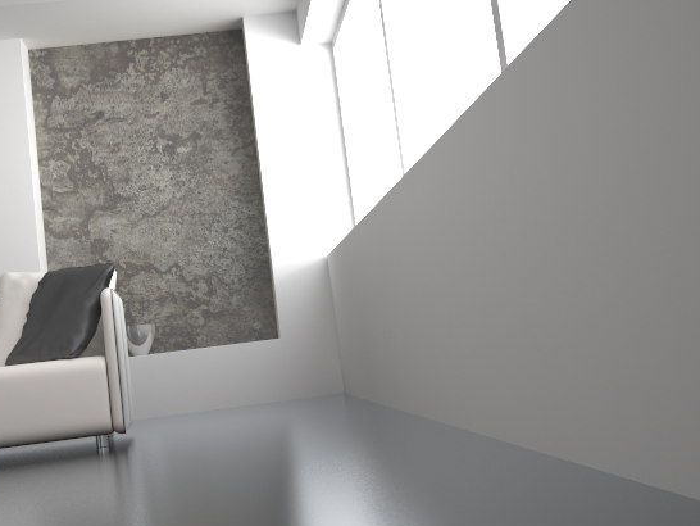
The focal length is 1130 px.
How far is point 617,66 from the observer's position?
6.14 feet

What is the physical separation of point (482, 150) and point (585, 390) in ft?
2.61

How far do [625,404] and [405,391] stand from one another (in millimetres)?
2587

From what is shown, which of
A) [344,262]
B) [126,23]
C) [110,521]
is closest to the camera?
[110,521]

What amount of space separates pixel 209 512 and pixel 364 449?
996 mm

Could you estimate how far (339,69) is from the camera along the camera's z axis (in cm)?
729

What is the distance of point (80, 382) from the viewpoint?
185 inches

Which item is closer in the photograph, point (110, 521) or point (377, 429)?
point (110, 521)

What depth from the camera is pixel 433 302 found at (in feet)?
12.3

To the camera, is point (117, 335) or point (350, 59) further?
point (350, 59)

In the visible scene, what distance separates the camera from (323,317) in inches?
284

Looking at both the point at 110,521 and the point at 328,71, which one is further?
the point at 328,71

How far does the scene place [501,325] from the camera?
288 centimetres

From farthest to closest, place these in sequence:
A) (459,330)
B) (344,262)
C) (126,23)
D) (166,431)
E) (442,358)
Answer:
(126,23), (344,262), (166,431), (442,358), (459,330)

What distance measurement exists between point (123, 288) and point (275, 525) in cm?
550

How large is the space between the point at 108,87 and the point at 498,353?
16.8 feet

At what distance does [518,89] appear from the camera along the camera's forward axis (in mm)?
2462

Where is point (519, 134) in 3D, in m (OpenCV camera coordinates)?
(0.38, -0.29, 2.50)

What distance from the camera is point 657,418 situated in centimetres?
191

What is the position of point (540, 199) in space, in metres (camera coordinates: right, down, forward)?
(0.40, -0.14, 2.41)

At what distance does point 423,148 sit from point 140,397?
9.21ft

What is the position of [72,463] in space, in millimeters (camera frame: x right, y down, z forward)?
(-997, 717, 4077)

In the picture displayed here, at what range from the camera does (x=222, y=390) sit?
23.3 feet
